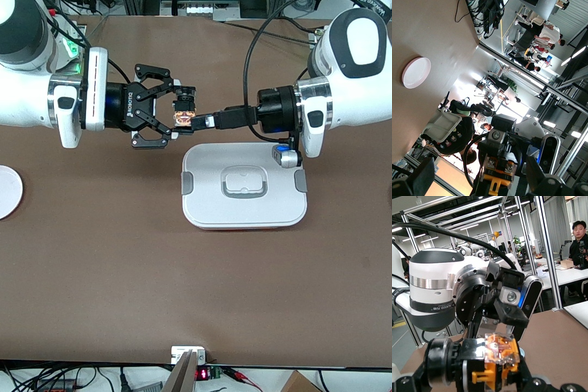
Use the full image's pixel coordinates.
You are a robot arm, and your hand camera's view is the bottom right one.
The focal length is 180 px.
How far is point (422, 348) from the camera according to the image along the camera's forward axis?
1.360 m

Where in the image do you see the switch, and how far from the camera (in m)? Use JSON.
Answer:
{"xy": [497, 365], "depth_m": 0.115}

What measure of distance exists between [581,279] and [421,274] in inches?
81.39

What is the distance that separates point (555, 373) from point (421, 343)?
1.087 meters

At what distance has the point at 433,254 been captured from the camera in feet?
0.970

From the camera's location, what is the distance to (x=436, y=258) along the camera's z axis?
0.963 feet

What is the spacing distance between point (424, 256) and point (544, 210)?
44.96 inches

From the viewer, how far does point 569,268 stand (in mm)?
2522

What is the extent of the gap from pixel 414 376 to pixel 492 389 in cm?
5.3

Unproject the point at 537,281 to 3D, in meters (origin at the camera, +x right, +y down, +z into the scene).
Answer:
(0.067, -0.018, 0.251)

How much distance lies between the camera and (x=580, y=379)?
0.705 m

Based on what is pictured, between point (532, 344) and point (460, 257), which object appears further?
point (532, 344)

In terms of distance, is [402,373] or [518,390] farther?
[402,373]

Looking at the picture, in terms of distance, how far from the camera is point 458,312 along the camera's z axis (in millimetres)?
279

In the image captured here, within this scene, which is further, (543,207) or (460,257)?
(543,207)

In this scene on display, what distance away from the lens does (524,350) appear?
0.989m

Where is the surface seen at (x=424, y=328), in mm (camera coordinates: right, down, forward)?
(-121, 64, 328)

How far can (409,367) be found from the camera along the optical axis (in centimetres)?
114.7
